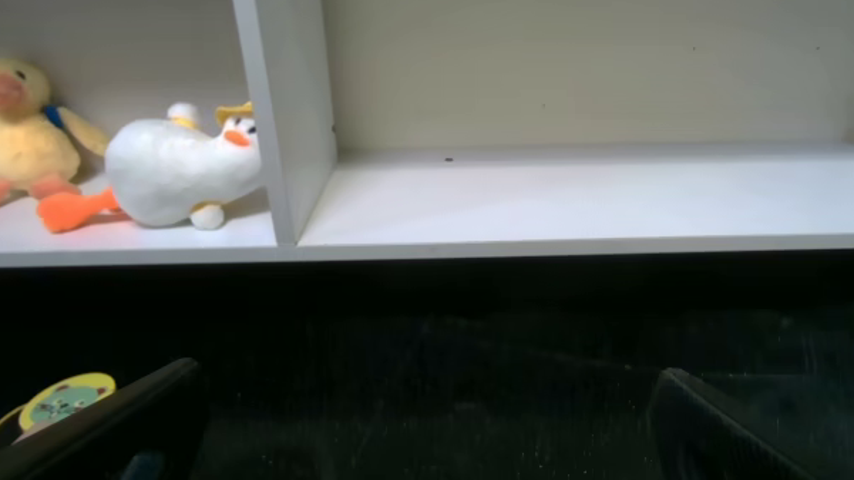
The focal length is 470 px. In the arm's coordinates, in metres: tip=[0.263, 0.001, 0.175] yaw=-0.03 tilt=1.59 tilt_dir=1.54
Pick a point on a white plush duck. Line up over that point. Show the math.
White plush duck: at (180, 173)
Where the gripper would land: below the image
Offset right in the image ≈ -0.177 m
Offset up in the image ≈ 0.224 m
Image right, in the arm's axes = (cos(yaw), sin(yaw)) = (cos(-0.03), sin(-0.03)) = (1.000, -0.030)
Image up, in the arm's axes = (-sin(yaw), cos(yaw)) = (0.030, 1.000)
Move = offset right * image right + offset up * image up = -0.177 * (1.000, -0.030) + 0.224 * (0.030, 1.000) = (-0.170, 0.229) m
New position = tip + move = (0.263, 0.001) + (-0.170, 0.229) = (0.093, 0.230) m
Distance to move = sqrt((-0.170)^2 + 0.229^2) = 0.285 m
Lined up before the move (within 0.02 m)? 0.285 >= 0.02, so no
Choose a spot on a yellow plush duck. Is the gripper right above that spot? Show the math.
Yellow plush duck: at (27, 153)
Where the gripper would land: below the image
Offset right in the image ≈ -0.337 m
Offset up in the image ≈ 0.287 m
Image right, in the arm's axes = (cos(yaw), sin(yaw)) = (cos(-0.03), sin(-0.03)) = (1.000, -0.030)
Image up, in the arm's axes = (-sin(yaw), cos(yaw)) = (0.030, 1.000)
Move = offset right * image right + offset up * image up = -0.337 * (1.000, -0.030) + 0.287 * (0.030, 1.000) = (-0.328, 0.297) m
New position = tip + move = (0.263, 0.001) + (-0.328, 0.297) = (-0.065, 0.298) m
Distance to move = sqrt((-0.328)^2 + 0.297^2) = 0.442 m
Lined up (within 0.02 m)? 0.442 >= 0.02, so no
